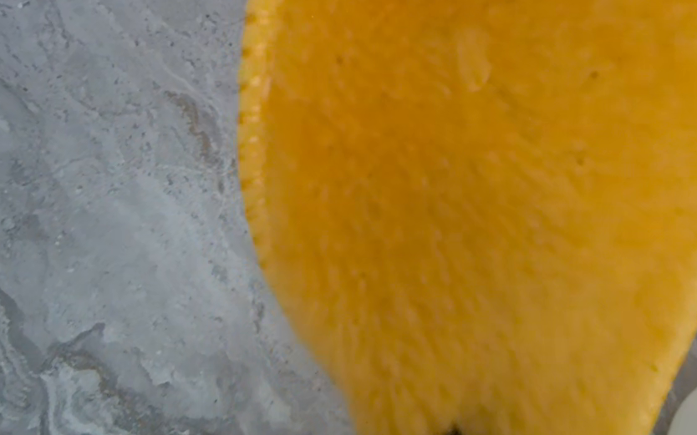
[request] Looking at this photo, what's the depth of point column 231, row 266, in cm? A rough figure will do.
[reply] 23 centimetres
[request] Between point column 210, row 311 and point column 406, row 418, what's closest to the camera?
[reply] point column 406, row 418
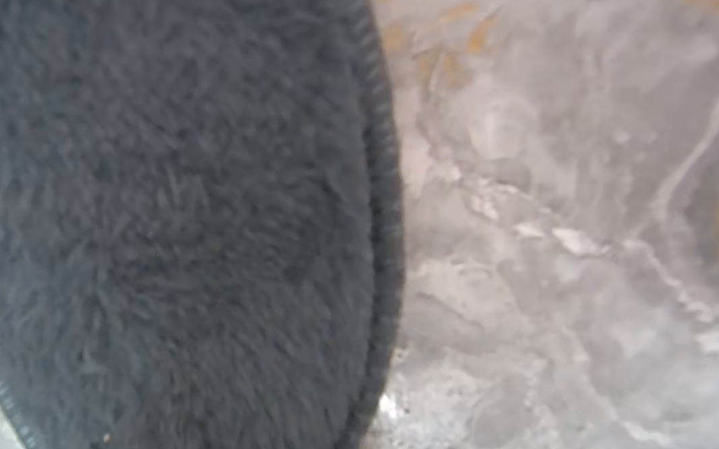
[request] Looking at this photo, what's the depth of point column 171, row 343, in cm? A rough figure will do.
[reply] 8 centimetres
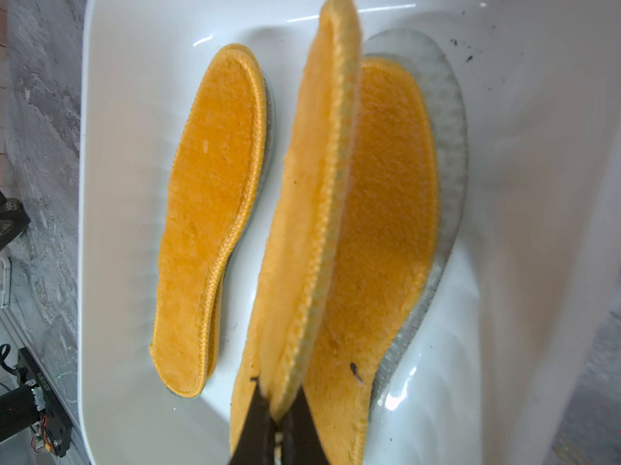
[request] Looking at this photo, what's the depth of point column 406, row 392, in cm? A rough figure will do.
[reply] 15 centimetres
